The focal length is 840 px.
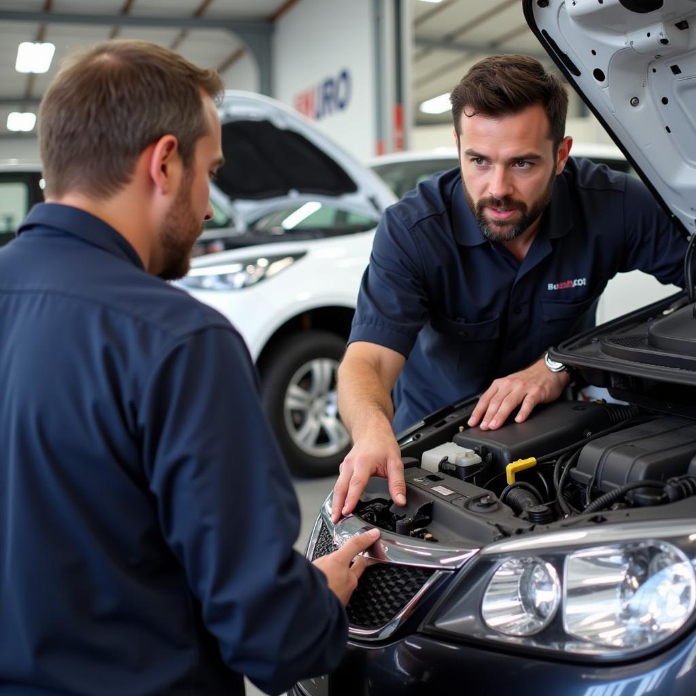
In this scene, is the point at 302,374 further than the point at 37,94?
No

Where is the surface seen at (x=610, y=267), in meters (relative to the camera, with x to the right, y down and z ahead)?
(0.64, -0.20, 2.05)

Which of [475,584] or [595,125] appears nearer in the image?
[475,584]

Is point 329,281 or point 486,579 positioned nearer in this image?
point 486,579

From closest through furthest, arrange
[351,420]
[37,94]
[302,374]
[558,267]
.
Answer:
[351,420] → [558,267] → [302,374] → [37,94]

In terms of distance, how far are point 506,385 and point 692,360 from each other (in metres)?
0.39

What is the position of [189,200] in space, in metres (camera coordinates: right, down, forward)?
(-0.19, -0.17, 0.99)

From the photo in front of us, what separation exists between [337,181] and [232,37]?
796cm

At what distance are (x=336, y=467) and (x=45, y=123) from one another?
2.90 metres

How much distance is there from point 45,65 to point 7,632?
1346 centimetres

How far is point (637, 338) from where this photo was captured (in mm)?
1671

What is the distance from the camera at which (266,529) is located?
2.99 ft

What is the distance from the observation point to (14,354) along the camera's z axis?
893mm

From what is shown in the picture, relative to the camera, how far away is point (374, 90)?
7.79 m

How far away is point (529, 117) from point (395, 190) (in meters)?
2.78

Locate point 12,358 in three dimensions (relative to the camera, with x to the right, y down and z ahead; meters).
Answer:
(-0.36, 0.01, 0.89)

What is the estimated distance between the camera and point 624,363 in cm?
153

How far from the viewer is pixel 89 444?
2.87 feet

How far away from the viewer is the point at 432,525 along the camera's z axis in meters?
1.34

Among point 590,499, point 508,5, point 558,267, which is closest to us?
point 590,499

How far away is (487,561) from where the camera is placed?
3.75 ft

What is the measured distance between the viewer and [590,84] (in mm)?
1801

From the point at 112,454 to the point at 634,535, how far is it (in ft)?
2.14
